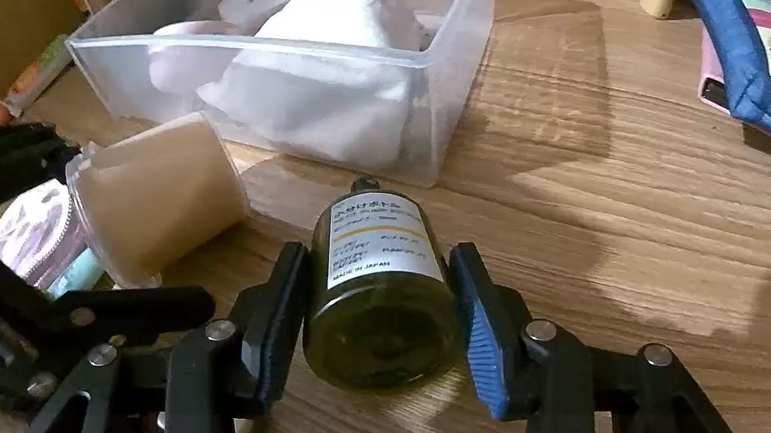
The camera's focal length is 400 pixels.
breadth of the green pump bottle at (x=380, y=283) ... 3 centimeters
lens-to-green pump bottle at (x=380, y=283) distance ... 9 centimeters
